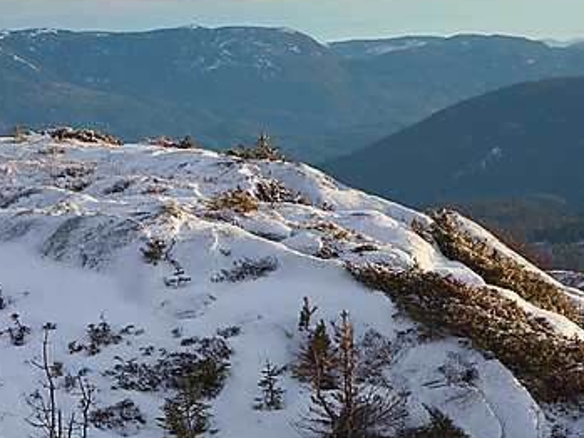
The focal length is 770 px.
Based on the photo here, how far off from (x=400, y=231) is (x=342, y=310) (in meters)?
9.52

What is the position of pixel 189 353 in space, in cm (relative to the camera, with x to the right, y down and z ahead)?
(-256, 337, 1891)

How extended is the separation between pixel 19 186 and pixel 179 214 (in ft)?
32.6

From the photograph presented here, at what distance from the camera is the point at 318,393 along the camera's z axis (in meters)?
16.3

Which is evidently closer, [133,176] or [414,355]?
[414,355]

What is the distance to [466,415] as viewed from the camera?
16.8 metres

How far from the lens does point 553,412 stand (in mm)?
17634

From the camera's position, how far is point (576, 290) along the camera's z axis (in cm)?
3520

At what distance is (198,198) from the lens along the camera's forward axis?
30204mm

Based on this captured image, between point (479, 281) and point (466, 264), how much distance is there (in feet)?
7.84

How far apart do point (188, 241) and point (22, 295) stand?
5.41 m

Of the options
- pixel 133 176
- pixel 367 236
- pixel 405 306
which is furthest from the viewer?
pixel 133 176

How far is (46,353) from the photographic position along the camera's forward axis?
18.1 meters

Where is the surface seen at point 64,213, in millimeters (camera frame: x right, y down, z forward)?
(-7569, -202, 25055)

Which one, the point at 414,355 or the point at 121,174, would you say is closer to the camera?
the point at 414,355

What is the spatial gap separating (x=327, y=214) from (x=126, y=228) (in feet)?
30.5

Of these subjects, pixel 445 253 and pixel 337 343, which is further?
pixel 445 253

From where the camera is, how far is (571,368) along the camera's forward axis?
18.7 meters

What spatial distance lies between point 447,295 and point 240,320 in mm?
5365

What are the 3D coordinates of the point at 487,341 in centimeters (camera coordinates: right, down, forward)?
(457, 295, 1884)

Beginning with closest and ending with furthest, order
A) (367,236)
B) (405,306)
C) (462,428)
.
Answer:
1. (462,428)
2. (405,306)
3. (367,236)

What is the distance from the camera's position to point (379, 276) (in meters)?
21.6

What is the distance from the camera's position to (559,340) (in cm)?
2006
